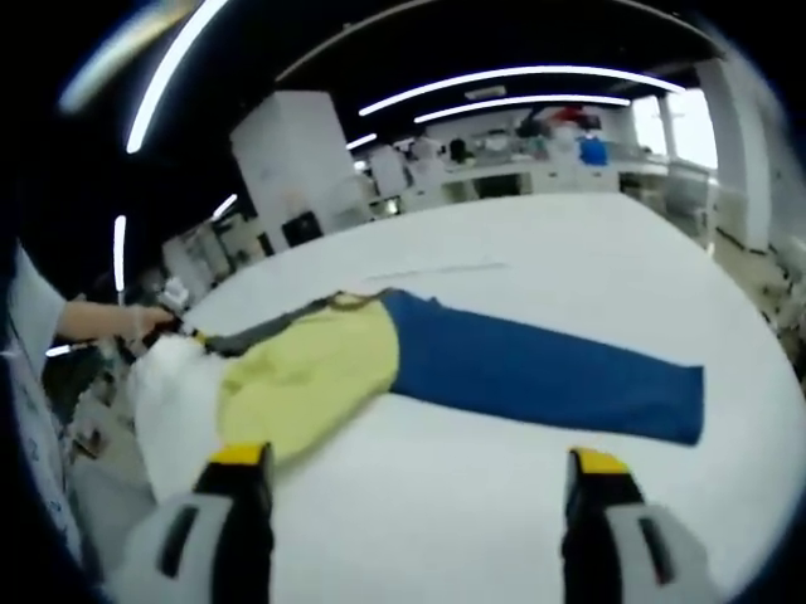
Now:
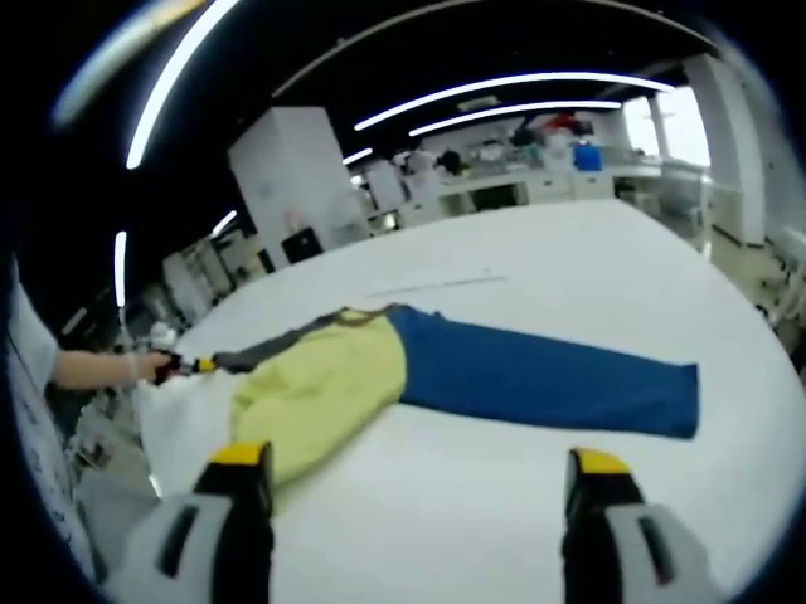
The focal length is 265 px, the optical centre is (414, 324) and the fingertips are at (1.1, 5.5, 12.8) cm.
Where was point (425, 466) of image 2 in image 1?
[415, 460]
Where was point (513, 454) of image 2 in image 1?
[509, 452]
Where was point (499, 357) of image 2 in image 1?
[496, 348]
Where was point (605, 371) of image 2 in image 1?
[607, 368]
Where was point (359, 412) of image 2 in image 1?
[349, 400]
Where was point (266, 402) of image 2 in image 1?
[254, 387]
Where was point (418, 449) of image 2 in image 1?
[409, 442]
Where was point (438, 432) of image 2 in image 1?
[431, 425]
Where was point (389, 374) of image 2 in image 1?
[381, 361]
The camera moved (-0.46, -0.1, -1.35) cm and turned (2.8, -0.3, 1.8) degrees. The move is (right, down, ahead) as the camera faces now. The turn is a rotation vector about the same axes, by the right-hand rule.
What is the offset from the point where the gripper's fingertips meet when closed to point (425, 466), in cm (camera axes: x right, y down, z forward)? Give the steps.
In image 1: (415, 460)
Lens distortion: too large to triangulate
Estimated depth ≈ 20.0 cm
Right of the camera ≈ 0.9 cm
Down from the camera ≈ 12.0 cm
From the fingertips = (right, down, depth) − fingertips = (0.9, 12.0, 20.0) − (1.1, 5.5, 12.8) = (-0.2, 6.5, 7.2) cm
Between the fingers? no
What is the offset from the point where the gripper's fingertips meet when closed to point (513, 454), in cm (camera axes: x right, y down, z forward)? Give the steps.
In image 1: (509, 452)
Lens distortion: too large to triangulate
Estimated depth ≈ 18.2 cm
Right of the camera ≈ 7.8 cm
Down from the camera ≈ 10.4 cm
From the fingertips = (right, down, depth) − fingertips = (7.8, 10.4, 18.2) − (1.1, 5.5, 12.8) = (6.7, 4.9, 5.4) cm
Between the fingers? no
